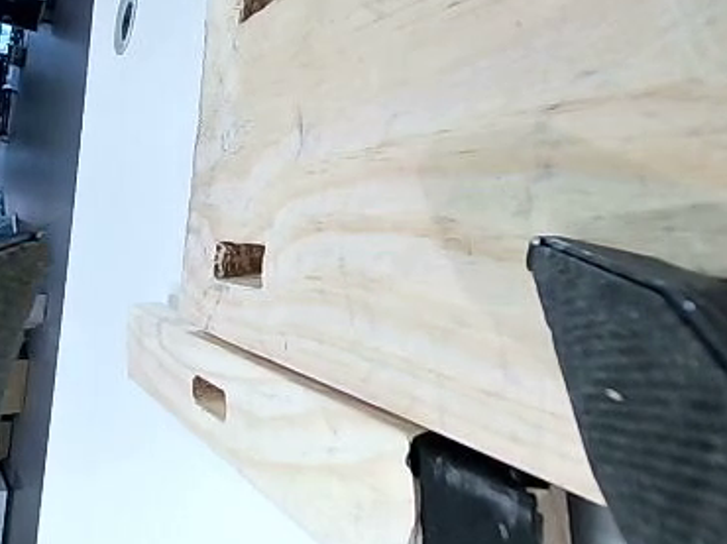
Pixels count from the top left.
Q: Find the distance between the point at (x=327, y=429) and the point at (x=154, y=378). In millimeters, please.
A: ~123 millimetres
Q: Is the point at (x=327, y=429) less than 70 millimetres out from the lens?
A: no
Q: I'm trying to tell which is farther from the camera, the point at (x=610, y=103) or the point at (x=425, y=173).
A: Probably the point at (x=425, y=173).
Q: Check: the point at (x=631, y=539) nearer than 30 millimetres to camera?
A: no
